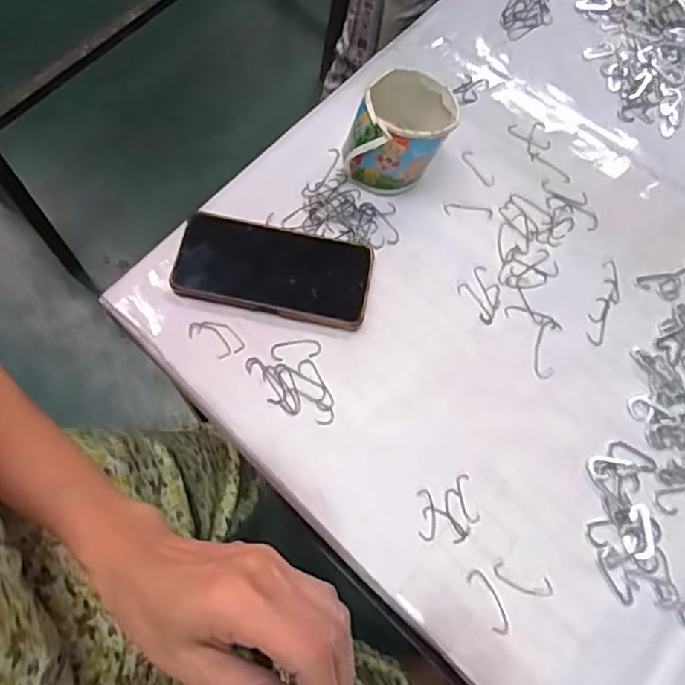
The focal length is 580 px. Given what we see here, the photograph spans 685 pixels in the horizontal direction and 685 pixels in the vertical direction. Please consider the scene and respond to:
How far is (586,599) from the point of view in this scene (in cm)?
46.9

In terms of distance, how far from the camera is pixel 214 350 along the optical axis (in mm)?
490

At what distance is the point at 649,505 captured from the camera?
491 mm

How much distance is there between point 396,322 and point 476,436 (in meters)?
0.110

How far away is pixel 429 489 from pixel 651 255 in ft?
0.983

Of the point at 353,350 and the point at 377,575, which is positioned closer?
the point at 377,575

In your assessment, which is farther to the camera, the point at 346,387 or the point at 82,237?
the point at 82,237

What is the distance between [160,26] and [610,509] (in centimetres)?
177.5

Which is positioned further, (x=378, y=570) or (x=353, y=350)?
(x=353, y=350)

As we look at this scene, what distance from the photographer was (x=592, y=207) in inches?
22.56

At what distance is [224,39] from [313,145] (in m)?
1.417

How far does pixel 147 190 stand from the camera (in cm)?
163.4

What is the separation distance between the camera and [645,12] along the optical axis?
0.655 metres

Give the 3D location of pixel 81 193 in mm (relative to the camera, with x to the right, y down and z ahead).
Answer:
(-740, -421, 1545)

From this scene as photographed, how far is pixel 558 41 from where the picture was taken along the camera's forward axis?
63.4cm

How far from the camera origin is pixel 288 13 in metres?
1.727

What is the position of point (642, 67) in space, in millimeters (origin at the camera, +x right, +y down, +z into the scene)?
(317, -295, 633)

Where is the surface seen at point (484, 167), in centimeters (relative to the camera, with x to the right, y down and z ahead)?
(13.7, -17.2, 57.4)

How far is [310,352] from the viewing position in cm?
49.9

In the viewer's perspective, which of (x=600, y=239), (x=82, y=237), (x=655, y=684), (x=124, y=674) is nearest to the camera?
(x=124, y=674)

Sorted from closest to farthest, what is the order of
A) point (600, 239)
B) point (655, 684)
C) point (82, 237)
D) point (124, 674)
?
point (124, 674) < point (655, 684) < point (600, 239) < point (82, 237)

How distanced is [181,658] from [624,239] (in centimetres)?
50.0

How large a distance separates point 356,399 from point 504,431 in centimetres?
11.8
